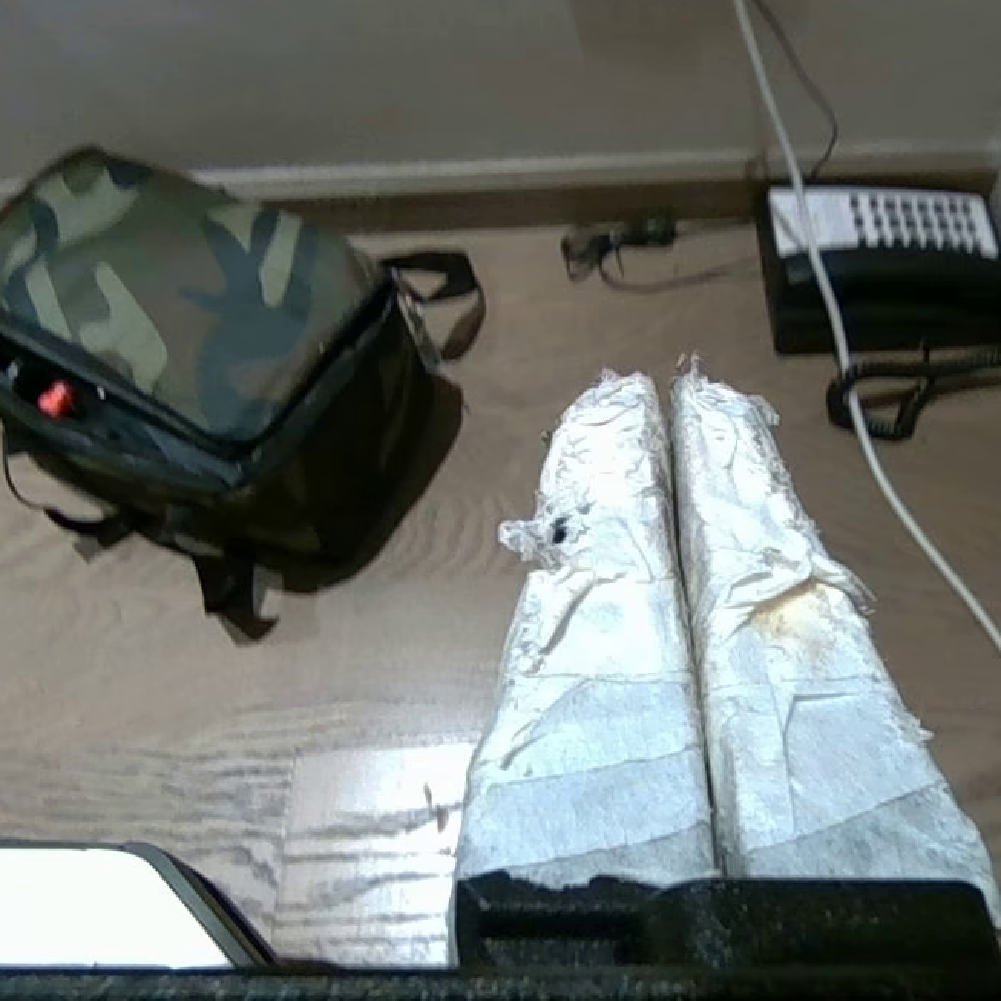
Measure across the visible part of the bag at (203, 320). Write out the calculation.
Actual size ≈ 28.6 cm
Endpoints: (142, 533), (238, 201)
Apparent size = √((238 - 142)² + (533 - 201)²) = 346 px
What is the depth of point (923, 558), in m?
0.77
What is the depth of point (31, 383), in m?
0.71
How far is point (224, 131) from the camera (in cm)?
86.5
